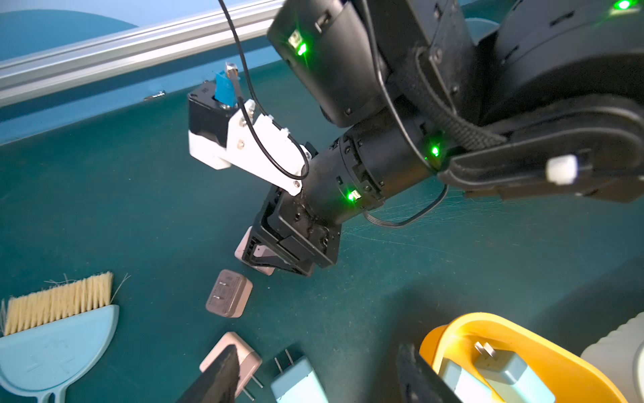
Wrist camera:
The fingertips would come level with the light-blue plug near (296, 383) after a forward move of 6 centimetres.
Relative to where the gripper currently aims, the light-blue plug near (296, 383) lies 2 centimetres left and 14 centimetres down.
